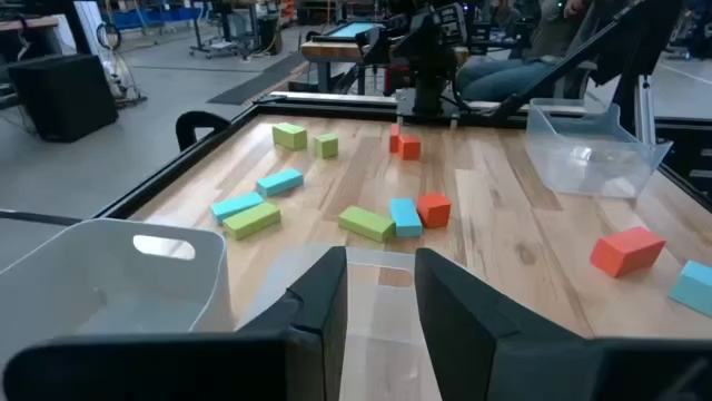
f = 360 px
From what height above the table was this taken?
~25.1 centimetres
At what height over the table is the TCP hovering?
~17.7 centimetres
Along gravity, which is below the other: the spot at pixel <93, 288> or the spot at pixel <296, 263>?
The spot at pixel <93, 288>
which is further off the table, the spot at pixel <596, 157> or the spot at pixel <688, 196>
The spot at pixel <596, 157>
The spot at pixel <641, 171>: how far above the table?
~4.1 centimetres
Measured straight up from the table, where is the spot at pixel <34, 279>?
~6.5 centimetres
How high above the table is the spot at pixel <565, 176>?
~2.3 centimetres
